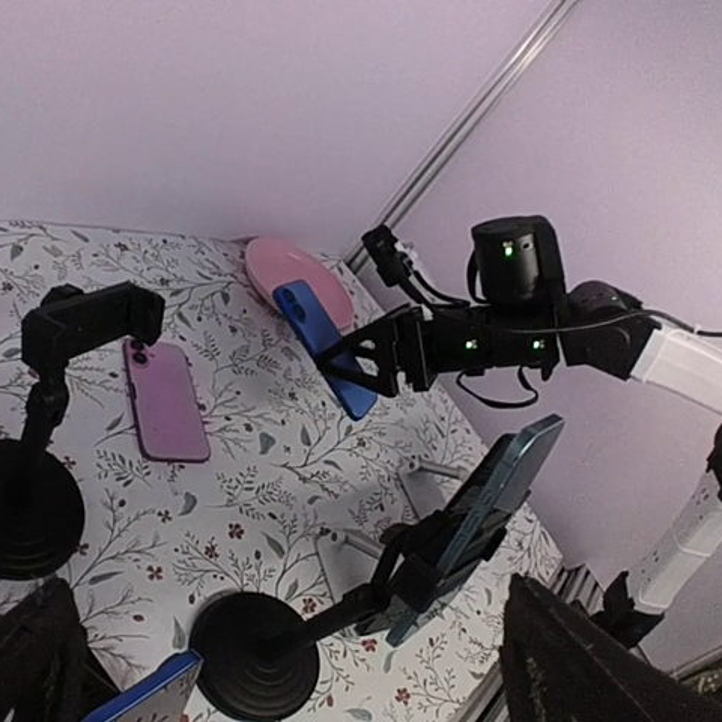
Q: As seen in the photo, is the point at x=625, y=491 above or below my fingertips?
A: above
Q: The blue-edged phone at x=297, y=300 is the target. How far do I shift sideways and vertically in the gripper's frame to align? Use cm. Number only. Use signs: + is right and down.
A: 0.5, 7.6
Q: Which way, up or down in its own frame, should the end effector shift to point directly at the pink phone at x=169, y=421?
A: down
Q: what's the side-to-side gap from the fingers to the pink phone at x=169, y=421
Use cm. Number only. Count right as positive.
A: -11.6
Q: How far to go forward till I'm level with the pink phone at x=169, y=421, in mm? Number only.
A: 341
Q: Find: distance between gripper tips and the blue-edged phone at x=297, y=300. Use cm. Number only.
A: 40.6
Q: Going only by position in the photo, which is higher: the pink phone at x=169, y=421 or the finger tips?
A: the pink phone at x=169, y=421
